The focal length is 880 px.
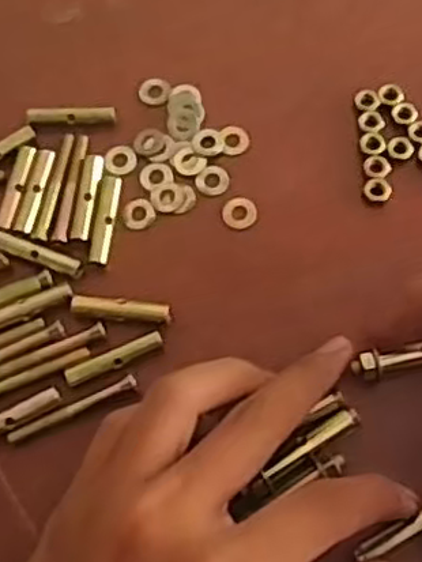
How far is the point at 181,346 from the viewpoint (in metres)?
0.33

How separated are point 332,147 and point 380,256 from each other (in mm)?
50

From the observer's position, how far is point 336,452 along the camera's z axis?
305 mm

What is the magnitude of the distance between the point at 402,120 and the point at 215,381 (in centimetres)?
13.9

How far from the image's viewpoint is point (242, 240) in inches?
13.54

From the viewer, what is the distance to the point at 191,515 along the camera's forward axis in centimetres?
26.0

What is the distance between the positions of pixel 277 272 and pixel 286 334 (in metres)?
0.03

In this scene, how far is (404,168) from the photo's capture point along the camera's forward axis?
1.136ft

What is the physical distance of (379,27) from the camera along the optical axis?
37.2 centimetres

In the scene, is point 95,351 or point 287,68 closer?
point 95,351

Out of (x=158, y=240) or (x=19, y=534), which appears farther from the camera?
(x=158, y=240)

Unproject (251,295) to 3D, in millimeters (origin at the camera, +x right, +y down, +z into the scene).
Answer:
(15, 5, 335)

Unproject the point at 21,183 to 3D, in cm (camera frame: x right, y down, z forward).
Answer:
(-7.6, -3.9, 34.9)

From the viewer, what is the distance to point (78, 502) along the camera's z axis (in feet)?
0.92

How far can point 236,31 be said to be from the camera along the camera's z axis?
37.7 centimetres

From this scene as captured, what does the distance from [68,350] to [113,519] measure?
0.08 meters

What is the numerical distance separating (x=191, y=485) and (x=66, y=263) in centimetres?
10.8

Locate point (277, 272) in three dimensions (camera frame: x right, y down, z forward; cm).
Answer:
(2.6, -0.3, 33.9)

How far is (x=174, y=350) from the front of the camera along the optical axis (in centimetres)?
32.5

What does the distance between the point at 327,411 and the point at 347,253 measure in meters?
0.07
